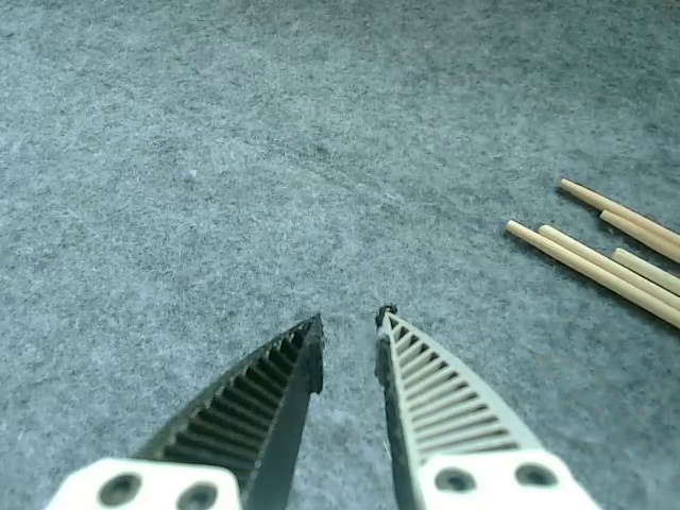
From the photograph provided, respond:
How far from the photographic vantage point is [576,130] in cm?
22.8

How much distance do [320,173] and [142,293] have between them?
91 mm

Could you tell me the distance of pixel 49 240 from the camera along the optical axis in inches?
7.99

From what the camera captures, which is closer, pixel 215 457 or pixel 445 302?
pixel 215 457

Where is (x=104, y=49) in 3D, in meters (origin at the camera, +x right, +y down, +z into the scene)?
(-0.128, -0.112, 0.261)

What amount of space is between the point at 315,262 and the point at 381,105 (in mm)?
93

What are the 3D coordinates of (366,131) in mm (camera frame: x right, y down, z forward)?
(13, -59, 230)

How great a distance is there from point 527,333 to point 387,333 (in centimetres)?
8.5

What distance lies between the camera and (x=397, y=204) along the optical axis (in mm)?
209

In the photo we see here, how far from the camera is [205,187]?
8.48 inches

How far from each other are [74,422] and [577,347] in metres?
0.18

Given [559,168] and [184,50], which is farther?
[184,50]

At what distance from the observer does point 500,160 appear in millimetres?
220

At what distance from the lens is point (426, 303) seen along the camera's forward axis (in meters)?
0.19

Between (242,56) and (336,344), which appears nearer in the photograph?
(336,344)

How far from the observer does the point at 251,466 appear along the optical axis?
83 mm

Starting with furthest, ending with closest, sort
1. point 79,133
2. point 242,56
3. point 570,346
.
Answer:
1. point 242,56
2. point 79,133
3. point 570,346

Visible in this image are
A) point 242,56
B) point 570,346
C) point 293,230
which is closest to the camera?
point 570,346

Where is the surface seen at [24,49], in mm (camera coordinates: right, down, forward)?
(-173, -113, 263)

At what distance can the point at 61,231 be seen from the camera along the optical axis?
0.20 m

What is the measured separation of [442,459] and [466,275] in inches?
4.84

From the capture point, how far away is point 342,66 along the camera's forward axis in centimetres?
25.2

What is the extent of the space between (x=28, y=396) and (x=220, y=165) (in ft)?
0.39
